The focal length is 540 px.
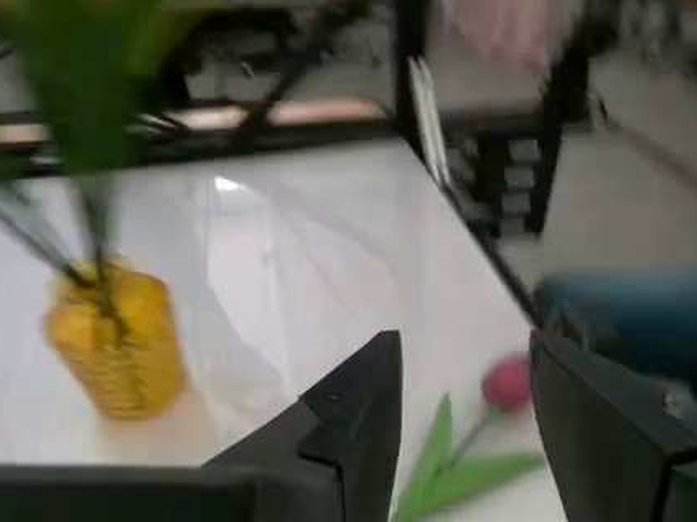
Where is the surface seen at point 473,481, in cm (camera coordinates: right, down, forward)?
(7.6, 13.4, 31.4)

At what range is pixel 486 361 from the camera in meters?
0.41

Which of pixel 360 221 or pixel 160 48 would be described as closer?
pixel 160 48

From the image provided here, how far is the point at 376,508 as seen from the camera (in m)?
0.08

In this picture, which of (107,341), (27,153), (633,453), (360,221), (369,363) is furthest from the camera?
(27,153)

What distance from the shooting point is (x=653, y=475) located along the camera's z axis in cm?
5.7

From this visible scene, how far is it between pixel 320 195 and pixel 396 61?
0.636 ft

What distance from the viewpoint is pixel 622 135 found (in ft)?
8.83

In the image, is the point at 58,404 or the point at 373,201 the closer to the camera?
the point at 58,404

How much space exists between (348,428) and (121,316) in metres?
0.31

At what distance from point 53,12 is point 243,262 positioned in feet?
1.05

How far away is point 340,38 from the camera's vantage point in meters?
0.64

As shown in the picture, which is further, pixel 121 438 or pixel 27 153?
pixel 27 153

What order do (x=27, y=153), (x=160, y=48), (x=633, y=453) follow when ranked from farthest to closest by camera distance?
1. (x=27, y=153)
2. (x=160, y=48)
3. (x=633, y=453)

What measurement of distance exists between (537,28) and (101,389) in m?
3.83

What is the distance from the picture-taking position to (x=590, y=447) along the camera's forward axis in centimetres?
7.3

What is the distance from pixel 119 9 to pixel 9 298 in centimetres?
34.9

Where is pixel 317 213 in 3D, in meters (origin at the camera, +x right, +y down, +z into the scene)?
(-0.033, -0.053, 0.608)

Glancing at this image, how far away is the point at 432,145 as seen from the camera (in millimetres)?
664

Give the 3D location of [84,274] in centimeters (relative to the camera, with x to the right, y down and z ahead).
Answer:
(-15.5, 0.8, 33.8)

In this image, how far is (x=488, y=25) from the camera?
3724 millimetres

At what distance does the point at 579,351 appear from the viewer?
0.290ft

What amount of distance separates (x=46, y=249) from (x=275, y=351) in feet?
0.58
